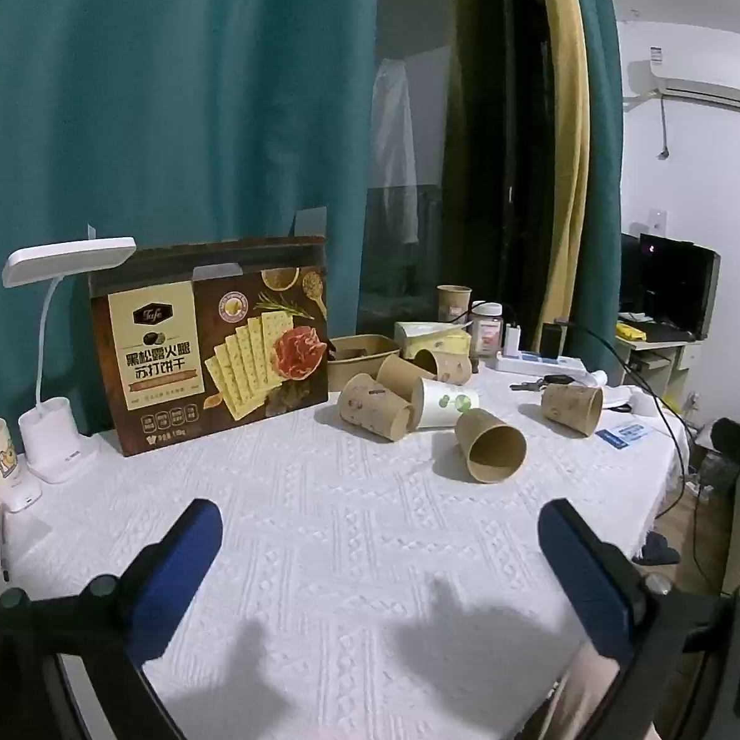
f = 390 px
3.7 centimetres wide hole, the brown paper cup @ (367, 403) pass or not nope
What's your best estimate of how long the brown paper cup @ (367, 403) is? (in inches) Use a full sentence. Measured end to end, the brown paper cup @ (367, 403) is approximately 4.0 inches.
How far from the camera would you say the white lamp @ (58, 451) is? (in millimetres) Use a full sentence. Looking through the camera, the white lamp @ (58, 451) is about 374 millimetres away.
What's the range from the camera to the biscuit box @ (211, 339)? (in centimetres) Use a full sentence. Relative to the camera, the biscuit box @ (211, 339) sits at a depth of 46.3 centimetres.
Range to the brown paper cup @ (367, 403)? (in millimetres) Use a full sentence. The distance between the lens and the brown paper cup @ (367, 403) is 499 millimetres.
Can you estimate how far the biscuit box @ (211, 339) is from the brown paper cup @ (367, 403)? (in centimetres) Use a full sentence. The distance from the brown paper cup @ (367, 403) to the biscuit box @ (211, 339) is 22.2 centimetres.
